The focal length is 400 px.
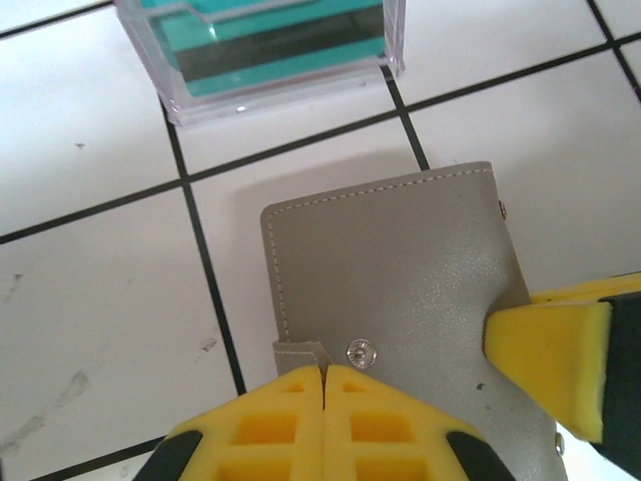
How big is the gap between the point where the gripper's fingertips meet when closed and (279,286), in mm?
38

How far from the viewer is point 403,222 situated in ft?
0.386

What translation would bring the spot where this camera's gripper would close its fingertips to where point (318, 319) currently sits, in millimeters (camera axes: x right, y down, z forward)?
(-1, -12, 24)

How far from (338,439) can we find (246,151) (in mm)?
136

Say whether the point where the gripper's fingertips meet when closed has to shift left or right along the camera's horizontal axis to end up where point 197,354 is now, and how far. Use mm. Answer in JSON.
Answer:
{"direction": "left", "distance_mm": 50}

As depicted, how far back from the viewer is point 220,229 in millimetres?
167

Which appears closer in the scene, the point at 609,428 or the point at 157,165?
the point at 609,428

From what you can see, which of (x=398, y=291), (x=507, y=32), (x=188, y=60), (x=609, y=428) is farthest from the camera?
(x=507, y=32)

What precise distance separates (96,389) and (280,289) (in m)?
0.096

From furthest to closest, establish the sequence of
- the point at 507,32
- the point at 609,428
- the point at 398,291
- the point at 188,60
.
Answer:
the point at 507,32 → the point at 188,60 → the point at 398,291 → the point at 609,428

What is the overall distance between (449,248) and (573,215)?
0.082m

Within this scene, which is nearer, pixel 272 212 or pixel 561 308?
pixel 561 308

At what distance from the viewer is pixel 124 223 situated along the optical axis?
16.9 centimetres

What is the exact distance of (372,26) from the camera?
15.9 centimetres

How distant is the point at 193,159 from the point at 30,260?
0.268 feet

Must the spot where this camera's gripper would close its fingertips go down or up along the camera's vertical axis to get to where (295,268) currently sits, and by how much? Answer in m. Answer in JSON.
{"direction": "up", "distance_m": 0.026}

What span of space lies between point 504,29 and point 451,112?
4.9cm

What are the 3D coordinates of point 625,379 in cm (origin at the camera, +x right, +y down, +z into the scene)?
(6.7, 3.0, 8.6)

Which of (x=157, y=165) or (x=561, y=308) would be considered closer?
(x=561, y=308)

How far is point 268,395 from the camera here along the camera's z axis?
77 mm

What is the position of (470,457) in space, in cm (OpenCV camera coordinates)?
(2.2, 3.1, 5.7)

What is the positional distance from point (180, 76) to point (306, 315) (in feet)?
0.371

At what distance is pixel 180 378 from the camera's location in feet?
0.513

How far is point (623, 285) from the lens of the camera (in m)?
0.104

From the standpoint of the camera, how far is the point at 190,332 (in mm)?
159

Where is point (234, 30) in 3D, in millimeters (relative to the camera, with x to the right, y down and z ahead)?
(-32, -81, 151)

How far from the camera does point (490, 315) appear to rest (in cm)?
11.4
